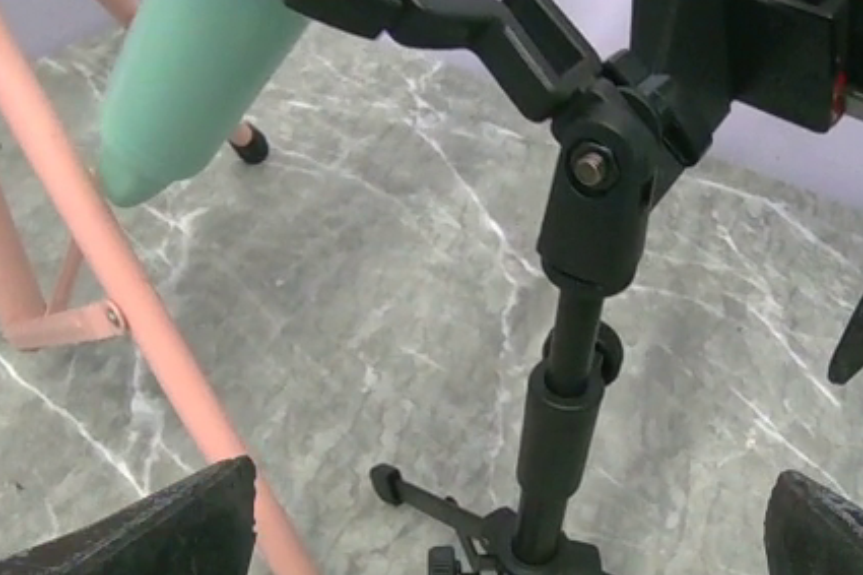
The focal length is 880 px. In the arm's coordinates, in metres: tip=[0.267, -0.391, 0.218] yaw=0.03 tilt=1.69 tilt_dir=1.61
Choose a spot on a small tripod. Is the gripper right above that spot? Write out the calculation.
Small tripod: pixel (620, 133)
Spot straight below the gripper: below the image
Offset right in the image ≈ 0.017 m
Offset up in the image ≈ 0.056 m
Image right, in the arm's axes = (cos(yaw), sin(yaw)) = (cos(0.03), sin(0.03)) = (1.000, 0.030)
Image up, in the arm's axes = (-sin(yaw), cos(yaw)) = (-0.030, 1.000)
Move = offset right · image right + offset up · image up = 0.017 · (1.000, 0.030) + 0.056 · (-0.030, 1.000) = (0.015, 0.057) m
Target = tip + move = (0.267, -0.391) + (0.015, 0.057) = (0.282, -0.334) m
Length of the move = √(0.015² + 0.057²) = 0.059 m
Lined up (within 0.02 m)? 0.059 ≥ 0.02, so no
